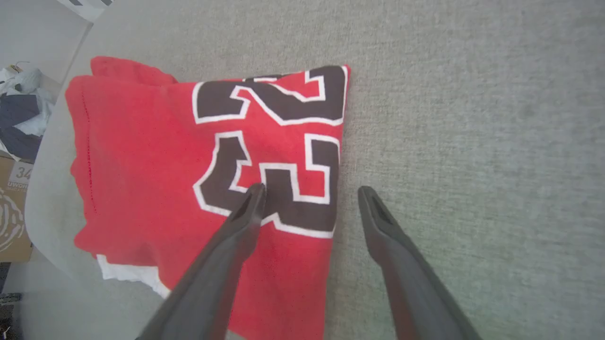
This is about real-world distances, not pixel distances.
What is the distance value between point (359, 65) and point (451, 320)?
0.119 metres

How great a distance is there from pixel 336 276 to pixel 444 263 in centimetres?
4.8

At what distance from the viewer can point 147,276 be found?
0.165m

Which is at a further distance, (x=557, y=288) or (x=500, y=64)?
(x=500, y=64)

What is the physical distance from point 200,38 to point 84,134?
0.124 m

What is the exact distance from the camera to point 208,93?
131 millimetres

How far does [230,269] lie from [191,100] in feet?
0.341

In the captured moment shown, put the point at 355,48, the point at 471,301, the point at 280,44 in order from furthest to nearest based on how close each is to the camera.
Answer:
the point at 280,44 > the point at 355,48 > the point at 471,301

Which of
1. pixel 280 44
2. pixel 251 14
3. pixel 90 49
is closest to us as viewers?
pixel 280 44

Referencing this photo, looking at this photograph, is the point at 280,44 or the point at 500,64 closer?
the point at 500,64

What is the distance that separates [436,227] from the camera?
9.9 centimetres

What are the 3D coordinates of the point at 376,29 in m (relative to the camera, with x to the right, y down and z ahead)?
(0.042, -0.078, 0.129)

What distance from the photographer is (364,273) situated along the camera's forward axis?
109mm

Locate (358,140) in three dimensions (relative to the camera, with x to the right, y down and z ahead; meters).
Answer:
(0.029, -0.015, 0.120)

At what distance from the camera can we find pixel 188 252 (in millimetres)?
134

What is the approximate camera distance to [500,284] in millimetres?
86

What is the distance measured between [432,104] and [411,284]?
0.083 metres

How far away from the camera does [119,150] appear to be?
15.9 cm

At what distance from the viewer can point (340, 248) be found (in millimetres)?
115

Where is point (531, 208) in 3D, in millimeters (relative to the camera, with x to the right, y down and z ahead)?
(87, 15, 86)

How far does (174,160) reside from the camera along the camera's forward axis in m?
0.146

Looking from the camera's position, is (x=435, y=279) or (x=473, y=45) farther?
(x=473, y=45)

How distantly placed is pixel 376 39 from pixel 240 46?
10.2 cm
